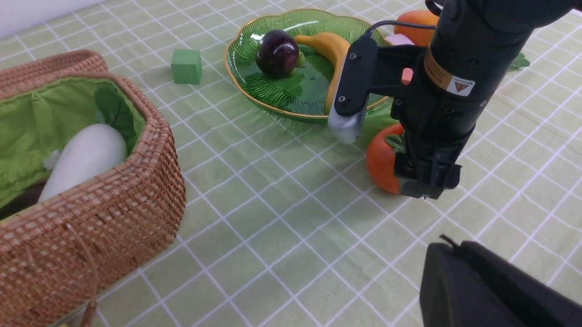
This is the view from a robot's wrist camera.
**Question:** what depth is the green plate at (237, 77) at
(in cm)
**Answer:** 59.1 cm

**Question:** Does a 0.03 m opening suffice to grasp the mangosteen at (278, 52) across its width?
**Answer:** no

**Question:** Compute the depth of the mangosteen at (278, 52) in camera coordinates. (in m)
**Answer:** 0.580 m

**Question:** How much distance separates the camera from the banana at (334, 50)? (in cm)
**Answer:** 59.1 cm

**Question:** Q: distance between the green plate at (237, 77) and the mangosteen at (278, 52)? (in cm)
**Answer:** 6.9 cm

